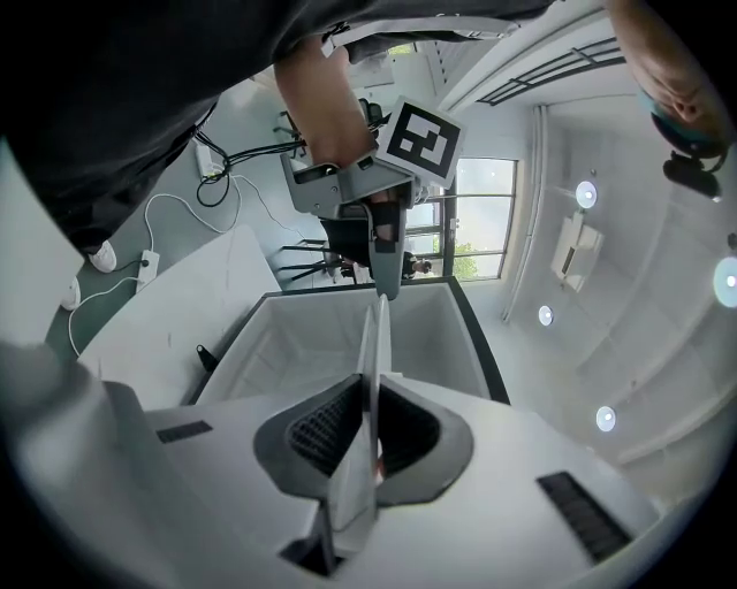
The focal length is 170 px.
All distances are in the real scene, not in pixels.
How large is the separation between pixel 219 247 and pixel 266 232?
5.427 ft

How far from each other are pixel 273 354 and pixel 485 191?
4.99 meters

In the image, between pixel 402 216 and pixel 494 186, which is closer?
pixel 402 216

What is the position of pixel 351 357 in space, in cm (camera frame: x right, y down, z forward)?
(-4.4, 17.4, 43.5)

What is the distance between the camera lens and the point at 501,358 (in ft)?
11.74

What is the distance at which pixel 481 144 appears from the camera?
8.515ft

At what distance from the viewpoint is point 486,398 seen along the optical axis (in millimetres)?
149

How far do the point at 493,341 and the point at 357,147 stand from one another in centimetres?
536.9

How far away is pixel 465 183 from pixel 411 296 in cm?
453.9

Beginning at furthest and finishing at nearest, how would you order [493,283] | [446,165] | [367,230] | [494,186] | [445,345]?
[493,283]
[494,186]
[445,345]
[367,230]
[446,165]

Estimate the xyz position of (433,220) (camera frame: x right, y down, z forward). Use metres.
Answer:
(1.648, -1.789, 4.098)

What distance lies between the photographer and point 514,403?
2683 mm

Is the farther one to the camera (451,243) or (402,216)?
(451,243)

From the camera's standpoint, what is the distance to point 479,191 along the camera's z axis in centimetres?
343.1

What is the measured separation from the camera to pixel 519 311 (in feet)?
13.93

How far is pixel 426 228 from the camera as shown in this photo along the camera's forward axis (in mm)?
4196

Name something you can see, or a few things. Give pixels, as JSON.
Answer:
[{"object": "plate", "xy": [374, 335]}]

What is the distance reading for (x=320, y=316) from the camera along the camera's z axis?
1.296ft
